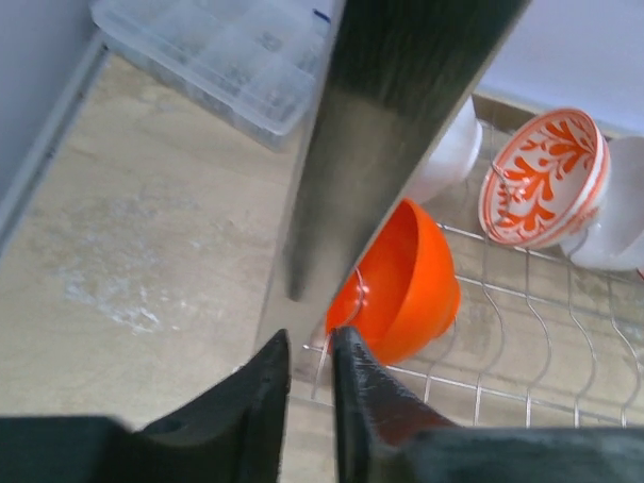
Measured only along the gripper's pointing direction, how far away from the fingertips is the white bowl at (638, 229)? approximately 6.4in
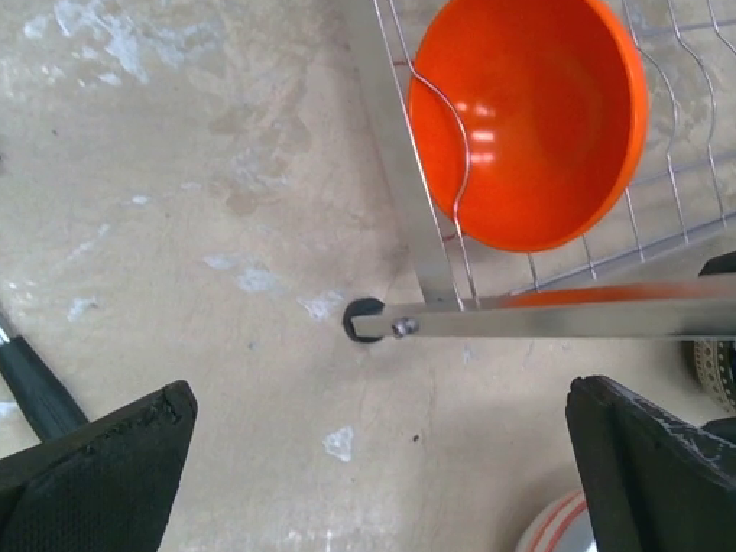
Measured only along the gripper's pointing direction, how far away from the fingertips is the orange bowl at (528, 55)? approximately 6.5in
